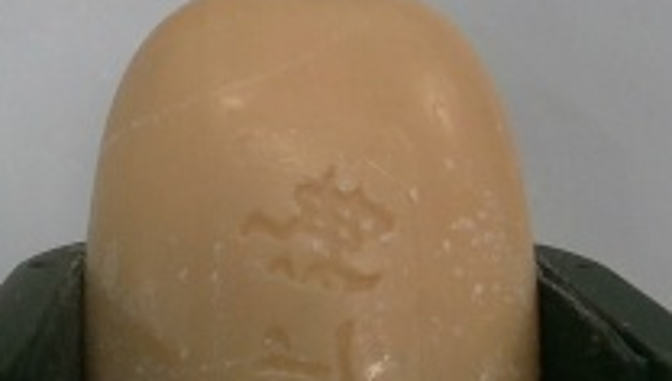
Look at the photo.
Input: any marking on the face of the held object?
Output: a worn, pressed-in emblem
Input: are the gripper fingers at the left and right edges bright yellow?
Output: No, they're dark, close to black.
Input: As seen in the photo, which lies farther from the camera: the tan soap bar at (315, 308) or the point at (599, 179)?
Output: the point at (599, 179)
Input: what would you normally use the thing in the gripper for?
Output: It looks like a bar of soap, so it's for washing hands or body.
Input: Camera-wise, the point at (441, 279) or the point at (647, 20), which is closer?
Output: the point at (441, 279)
